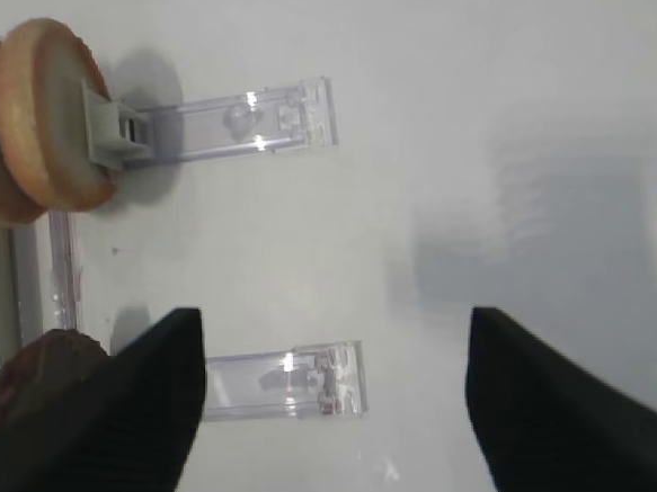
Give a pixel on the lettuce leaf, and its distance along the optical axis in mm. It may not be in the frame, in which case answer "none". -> none
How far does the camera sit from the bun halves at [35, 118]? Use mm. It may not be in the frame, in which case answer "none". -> 234 millimetres
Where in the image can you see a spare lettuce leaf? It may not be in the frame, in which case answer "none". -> none
